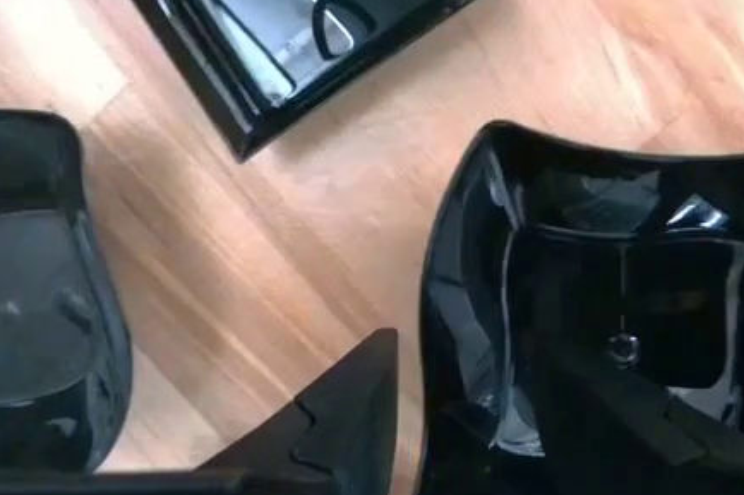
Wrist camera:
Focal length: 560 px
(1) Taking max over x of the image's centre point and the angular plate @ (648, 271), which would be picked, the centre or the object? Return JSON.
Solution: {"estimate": "the object"}
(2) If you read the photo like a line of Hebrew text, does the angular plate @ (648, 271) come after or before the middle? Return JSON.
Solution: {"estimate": "before"}
